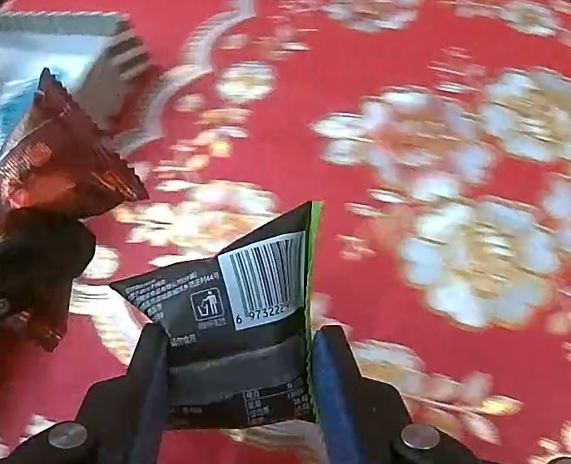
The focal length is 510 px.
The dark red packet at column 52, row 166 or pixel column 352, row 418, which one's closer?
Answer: pixel column 352, row 418
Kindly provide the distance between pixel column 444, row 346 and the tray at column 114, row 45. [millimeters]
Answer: ~206 mm
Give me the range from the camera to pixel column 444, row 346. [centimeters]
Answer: ~17.6 cm
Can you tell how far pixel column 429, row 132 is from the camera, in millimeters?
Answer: ~214 mm
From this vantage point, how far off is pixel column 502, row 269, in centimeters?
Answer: ~18.3 cm
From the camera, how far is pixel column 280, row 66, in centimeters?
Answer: ~24.8 cm
